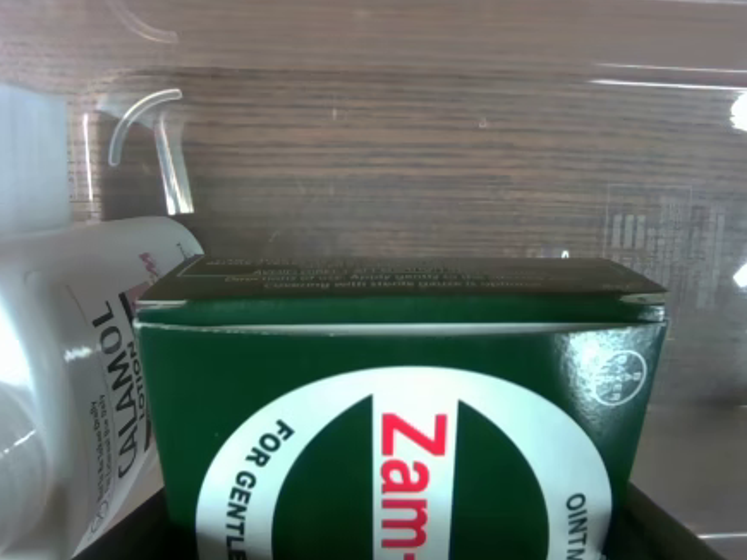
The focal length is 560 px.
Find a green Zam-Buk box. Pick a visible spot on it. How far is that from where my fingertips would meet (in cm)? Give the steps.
Where the fingertips would meet: at (399, 490), depth ~ 9.5 cm
Green Zam-Buk box: at (397, 402), depth ~ 6.4 cm
Ahead = object depth - fingertip depth = 6.4 - 9.5 = -3.1 cm
Right of the fingertips ~ 0.0 cm
Down from the fingertips ~ -2.1 cm
Distance = sqrt(ahead**2 + right**2 + down**2) = sqrt((-3.1)**2 + 0.0**2 + (-2.1)**2) = 3.7 cm
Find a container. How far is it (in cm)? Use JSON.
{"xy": [680, 129], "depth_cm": 18.4}
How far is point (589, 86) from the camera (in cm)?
17.9
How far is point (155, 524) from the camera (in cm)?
7.0
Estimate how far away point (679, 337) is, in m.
0.199
